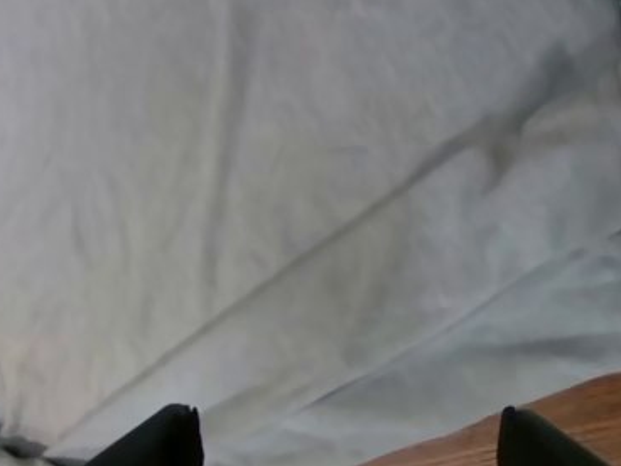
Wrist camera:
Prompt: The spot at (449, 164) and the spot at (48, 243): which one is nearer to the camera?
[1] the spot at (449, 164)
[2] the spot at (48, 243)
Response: [1]

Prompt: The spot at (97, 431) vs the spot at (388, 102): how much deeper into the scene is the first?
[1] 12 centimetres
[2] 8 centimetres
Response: [1]

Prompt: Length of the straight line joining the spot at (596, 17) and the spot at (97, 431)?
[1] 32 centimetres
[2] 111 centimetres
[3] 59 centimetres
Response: [1]

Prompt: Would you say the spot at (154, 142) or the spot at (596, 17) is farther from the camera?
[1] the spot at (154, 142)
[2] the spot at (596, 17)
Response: [1]

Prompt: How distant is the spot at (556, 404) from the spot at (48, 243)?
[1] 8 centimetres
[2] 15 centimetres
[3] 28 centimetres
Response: [3]

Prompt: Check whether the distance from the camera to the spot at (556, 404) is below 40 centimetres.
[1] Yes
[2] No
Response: [1]

